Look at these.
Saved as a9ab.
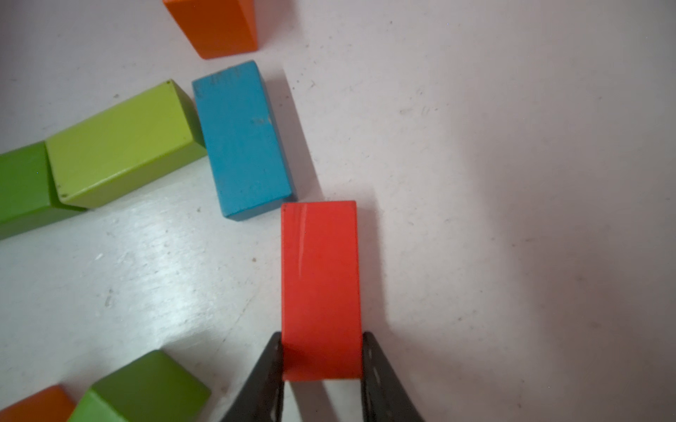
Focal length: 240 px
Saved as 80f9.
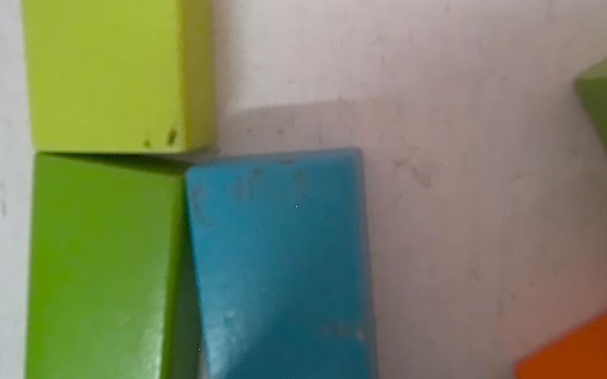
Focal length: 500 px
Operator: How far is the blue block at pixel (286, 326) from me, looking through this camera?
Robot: 9.1 centimeters
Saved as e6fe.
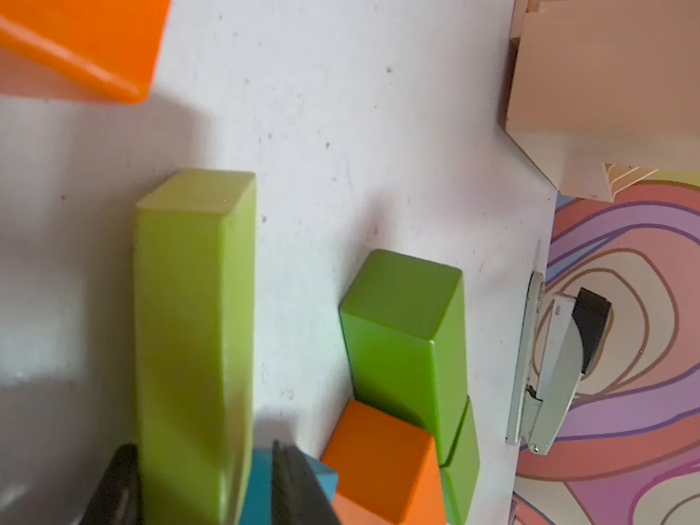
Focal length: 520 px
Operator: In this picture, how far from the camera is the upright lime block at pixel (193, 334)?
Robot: 8.1 centimeters
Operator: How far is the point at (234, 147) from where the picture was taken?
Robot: 10.8 centimeters
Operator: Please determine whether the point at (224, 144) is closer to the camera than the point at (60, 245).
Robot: no
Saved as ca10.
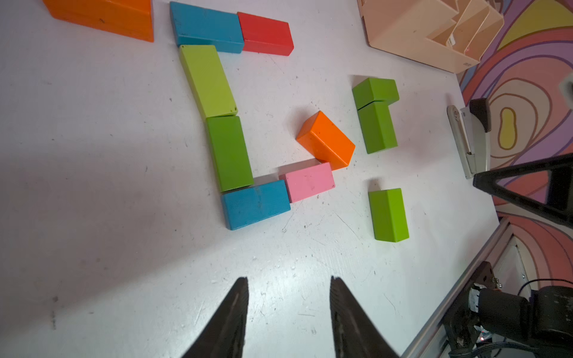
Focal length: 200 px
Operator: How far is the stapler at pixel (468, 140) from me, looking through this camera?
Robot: 41.7 centimeters
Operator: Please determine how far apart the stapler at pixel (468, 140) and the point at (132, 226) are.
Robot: 57.0 centimeters
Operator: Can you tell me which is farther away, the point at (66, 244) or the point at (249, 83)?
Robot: the point at (249, 83)
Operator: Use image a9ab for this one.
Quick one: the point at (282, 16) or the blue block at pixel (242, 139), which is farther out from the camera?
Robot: the point at (282, 16)
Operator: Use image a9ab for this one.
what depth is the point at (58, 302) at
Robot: 10.6 centimeters
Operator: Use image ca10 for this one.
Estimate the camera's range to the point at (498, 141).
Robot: 50.4 centimeters
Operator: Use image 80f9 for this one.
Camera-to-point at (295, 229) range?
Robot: 8.7 centimeters
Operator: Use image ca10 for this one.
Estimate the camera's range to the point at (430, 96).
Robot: 40.6 centimeters
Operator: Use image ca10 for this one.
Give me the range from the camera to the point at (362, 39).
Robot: 32.0 centimeters
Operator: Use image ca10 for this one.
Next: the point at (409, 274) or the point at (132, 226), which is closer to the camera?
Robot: the point at (132, 226)
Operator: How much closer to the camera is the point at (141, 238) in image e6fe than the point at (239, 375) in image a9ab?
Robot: 2.3 centimeters
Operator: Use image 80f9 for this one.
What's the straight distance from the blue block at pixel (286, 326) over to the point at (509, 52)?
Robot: 6.0 centimeters
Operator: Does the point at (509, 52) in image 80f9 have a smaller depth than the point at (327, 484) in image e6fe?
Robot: yes
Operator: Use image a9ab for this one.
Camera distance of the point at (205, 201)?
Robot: 11.0 centimeters
